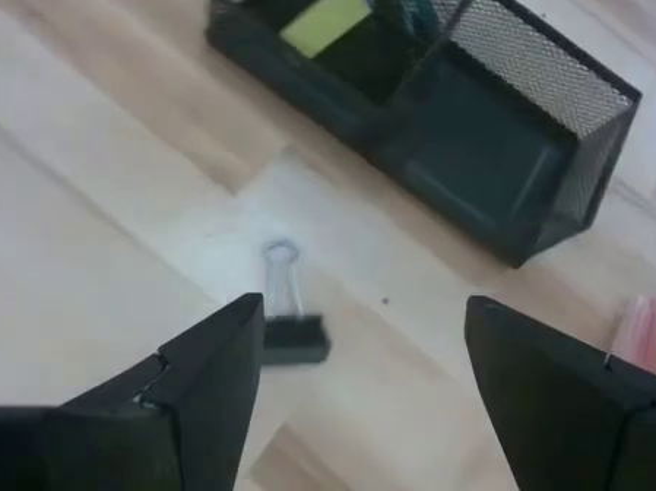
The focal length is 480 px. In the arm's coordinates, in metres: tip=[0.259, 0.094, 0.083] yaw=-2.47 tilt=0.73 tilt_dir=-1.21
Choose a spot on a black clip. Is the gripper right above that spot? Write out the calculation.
Black clip: at (292, 335)
Spot straight below the gripper: (286, 346)
Offset right in the image: about 0.002 m
Offset up in the image: about 0.005 m
Image right, in the arm's axes = (cos(yaw), sin(yaw)) = (cos(-2.47), sin(-2.47)) = (-0.783, -0.622)
Image up, in the arm's axes = (-sin(yaw), cos(yaw)) = (0.622, -0.783)
Move = offset right * image right + offset up * image up = 0.002 * (-0.783, -0.622) + 0.005 * (0.622, -0.783) = (0.002, -0.005) m
New position = tip + move = (0.259, 0.094) + (0.002, -0.005) = (0.261, 0.089) m
Length of the move = sqrt(0.002^2 + (-0.005)^2) = 0.005 m
Lined up (within 0.02 m)? 0.005 < 0.02, so yes
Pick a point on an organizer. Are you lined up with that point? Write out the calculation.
Organizer: at (437, 89)
Spot straight below the gripper: (286, 346)
Offset right in the image: about 0.088 m
Offset up in the image: about 0.151 m
Image right, in the arm's axes = (cos(yaw), sin(yaw)) = (cos(-2.47), sin(-2.47)) = (-0.783, -0.622)
Image up, in the arm's axes = (-sin(yaw), cos(yaw)) = (0.622, -0.783)
Move = offset right * image right + offset up * image up = 0.088 * (-0.783, -0.622) + 0.151 * (0.622, -0.783) = (0.025, -0.173) m
New position = tip + move = (0.259, 0.094) + (0.025, -0.173) = (0.284, -0.079) m
Length of the move = sqrt(0.025^2 + (-0.173)^2) = 0.175 m
Lined up (within 0.02 m)? 0.175 >= 0.02, so no
